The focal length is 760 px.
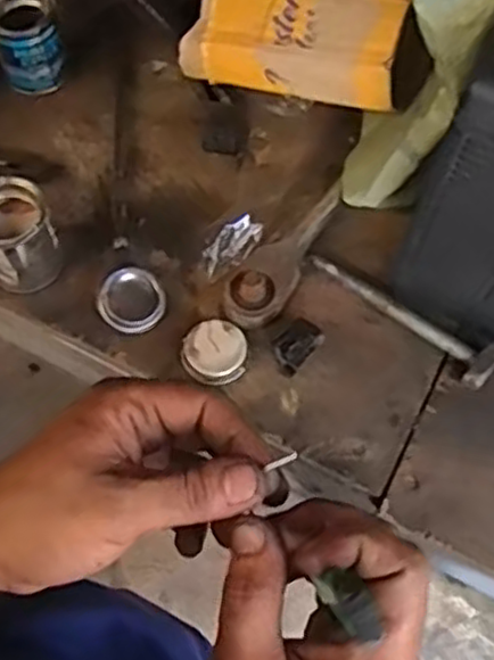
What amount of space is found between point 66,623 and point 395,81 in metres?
0.413

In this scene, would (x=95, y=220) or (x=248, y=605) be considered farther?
(x=95, y=220)

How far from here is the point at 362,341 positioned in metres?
0.524

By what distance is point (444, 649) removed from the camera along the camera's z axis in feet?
4.496

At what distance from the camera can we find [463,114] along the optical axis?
14.95 inches

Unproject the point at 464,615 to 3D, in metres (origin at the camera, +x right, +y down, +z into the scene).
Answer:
(0.392, 0.515, 1.411)

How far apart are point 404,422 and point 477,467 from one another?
0.167ft

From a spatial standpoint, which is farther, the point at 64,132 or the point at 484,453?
the point at 64,132

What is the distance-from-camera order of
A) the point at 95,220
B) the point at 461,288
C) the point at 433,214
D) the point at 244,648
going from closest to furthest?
1. the point at 244,648
2. the point at 433,214
3. the point at 461,288
4. the point at 95,220

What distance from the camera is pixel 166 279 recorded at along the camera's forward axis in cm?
54.1

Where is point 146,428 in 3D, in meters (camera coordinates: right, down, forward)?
(-0.042, 0.041, 0.317)

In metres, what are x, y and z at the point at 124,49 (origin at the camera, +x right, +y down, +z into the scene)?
(-0.102, -0.233, 0.633)

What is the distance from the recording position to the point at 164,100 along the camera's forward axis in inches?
24.13

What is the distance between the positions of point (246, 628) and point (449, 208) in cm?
25.8

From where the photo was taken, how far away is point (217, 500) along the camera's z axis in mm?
297

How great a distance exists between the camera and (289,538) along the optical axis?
30.7 centimetres

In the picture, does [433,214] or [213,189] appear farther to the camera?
[213,189]

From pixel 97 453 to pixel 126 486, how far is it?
0.020 meters

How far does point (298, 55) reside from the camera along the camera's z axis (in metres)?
0.527

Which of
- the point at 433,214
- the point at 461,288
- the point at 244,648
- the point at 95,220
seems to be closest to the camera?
the point at 244,648

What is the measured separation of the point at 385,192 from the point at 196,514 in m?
0.297

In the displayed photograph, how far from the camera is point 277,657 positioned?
284 millimetres

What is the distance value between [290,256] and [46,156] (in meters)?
0.210
